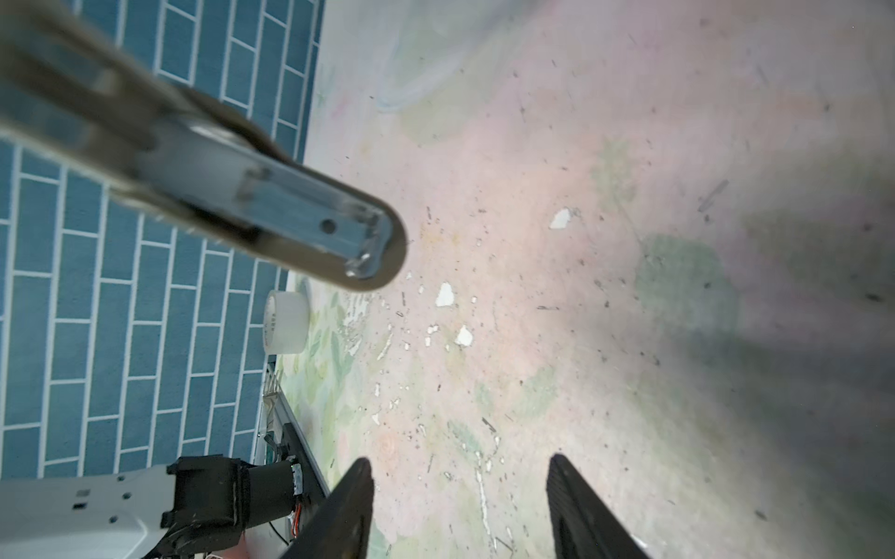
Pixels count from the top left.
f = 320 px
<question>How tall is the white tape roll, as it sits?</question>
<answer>0.045 m</answer>
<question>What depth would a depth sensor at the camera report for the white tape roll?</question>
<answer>0.464 m</answer>
